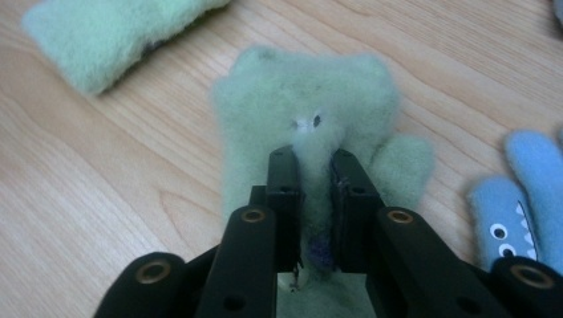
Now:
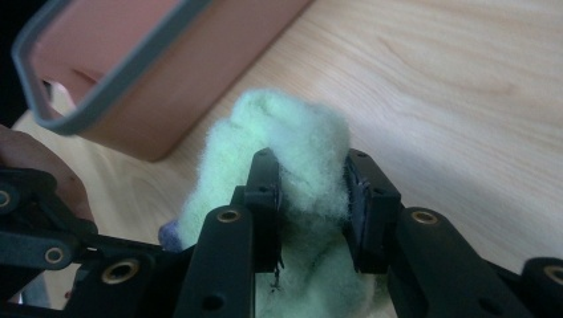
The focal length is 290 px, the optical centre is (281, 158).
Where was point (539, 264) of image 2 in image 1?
on the gripper
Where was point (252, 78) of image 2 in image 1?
out of view
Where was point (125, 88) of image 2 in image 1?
out of view
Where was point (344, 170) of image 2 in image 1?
on the gripper
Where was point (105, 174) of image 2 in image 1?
out of view
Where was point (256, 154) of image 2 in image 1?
moved
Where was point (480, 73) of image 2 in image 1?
out of view
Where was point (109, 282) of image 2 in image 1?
on the gripper
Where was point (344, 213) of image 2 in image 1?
moved
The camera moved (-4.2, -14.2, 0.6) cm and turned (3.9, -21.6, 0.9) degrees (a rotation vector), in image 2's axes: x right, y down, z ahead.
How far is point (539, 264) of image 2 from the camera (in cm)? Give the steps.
Match in image 1: it moves with the camera, so can't triangulate
Depth by eye ≈ 5.6 cm
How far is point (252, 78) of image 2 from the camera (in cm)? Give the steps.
Match in image 1: out of view, so can't triangulate
Depth by eye ≈ 26.1 cm
